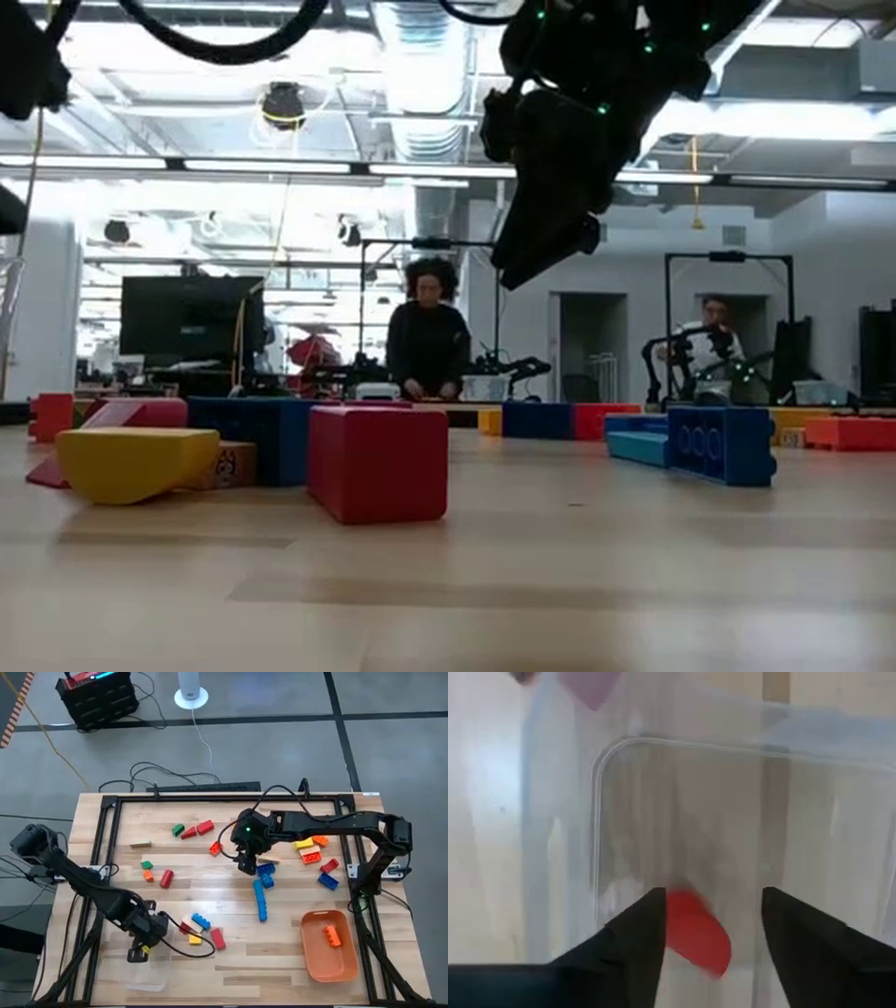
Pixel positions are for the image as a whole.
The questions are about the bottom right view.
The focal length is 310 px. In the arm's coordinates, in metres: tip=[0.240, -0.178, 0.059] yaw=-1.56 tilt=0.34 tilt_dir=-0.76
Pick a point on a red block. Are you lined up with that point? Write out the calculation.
Red block: at (696, 942)
Going straight down, the gripper lands at: (678, 874)
Offset right in the picture ≈ 0.003 m
Offset up in the picture ≈ -0.027 m
Picture right, in the arm's axes = (cos(yaw), sin(yaw)) = (cos(-1.56), sin(-1.56)) = (0.011, -1.000)
Picture up, in the arm's axes = (-sin(yaw), cos(yaw)) = (1.000, 0.011)
Move = offset right × picture right + offset up × picture up = 0.003 × (0.011, -1.000) + (-0.027) × (1.000, 0.011) = (-0.027, -0.003) m
Goal = tip + move = (0.240, -0.178) + (-0.027, -0.003) = (0.213, -0.181) m
Length of the move = √((-0.027)² + (-0.003)²) = 0.027 m
Lined up (within 0.02 m)? 0.027 ≥ 0.02, so no
